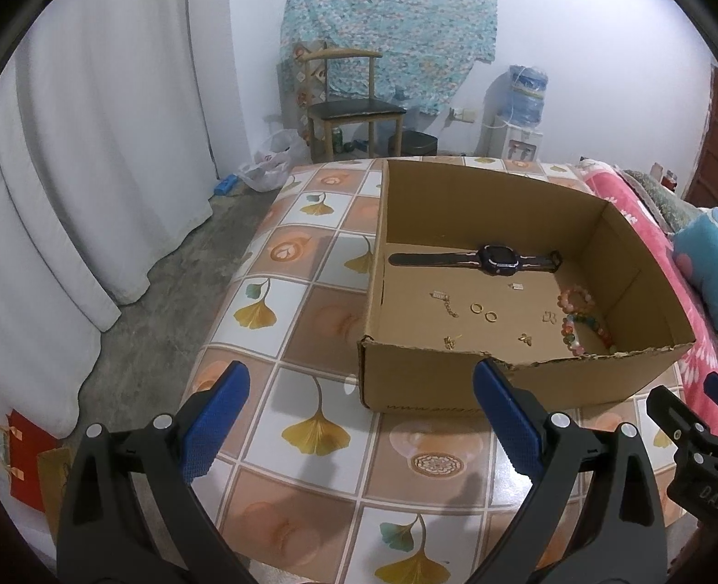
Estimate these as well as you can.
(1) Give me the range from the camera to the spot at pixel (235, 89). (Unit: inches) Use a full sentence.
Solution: The spot at pixel (235, 89) lies at roughly 41.6 inches from the camera.
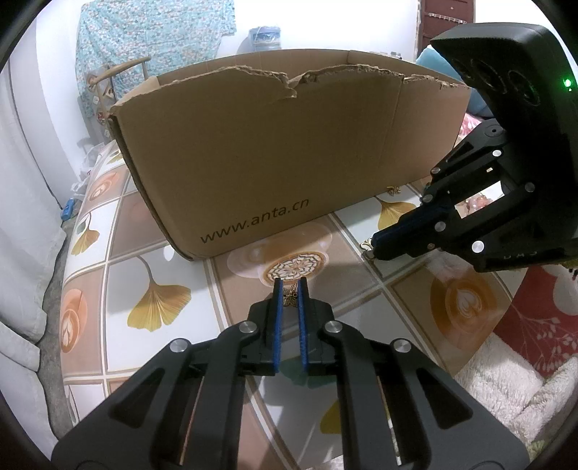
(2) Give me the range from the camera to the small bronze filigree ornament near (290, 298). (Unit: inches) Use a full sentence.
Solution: The small bronze filigree ornament near (290, 298) lies at roughly 5.2 inches from the camera.
